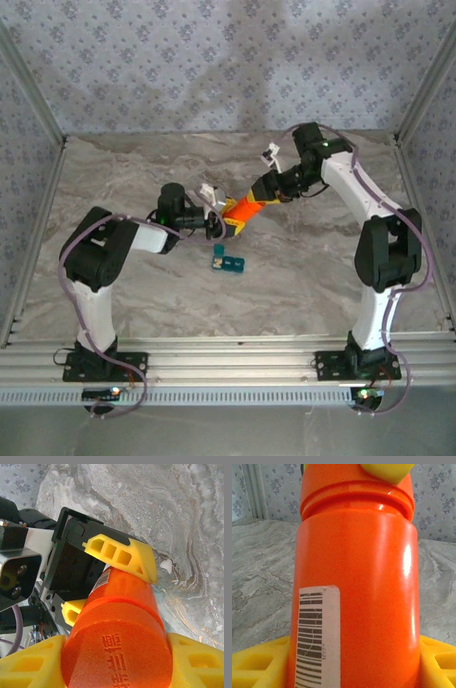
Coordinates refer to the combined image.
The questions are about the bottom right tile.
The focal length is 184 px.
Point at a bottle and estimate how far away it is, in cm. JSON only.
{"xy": [355, 594], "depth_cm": 5.5}
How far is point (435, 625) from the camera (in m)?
0.274
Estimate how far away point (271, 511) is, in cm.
67.3
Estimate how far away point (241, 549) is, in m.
0.424
